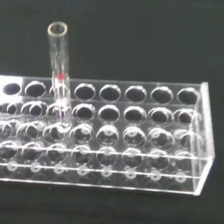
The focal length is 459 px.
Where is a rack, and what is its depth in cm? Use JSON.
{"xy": [68, 138], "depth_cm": 42.8}
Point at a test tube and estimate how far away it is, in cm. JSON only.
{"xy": [59, 71], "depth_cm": 40.4}
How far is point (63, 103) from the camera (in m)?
0.43
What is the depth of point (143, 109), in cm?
43.4
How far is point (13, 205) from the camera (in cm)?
44.7
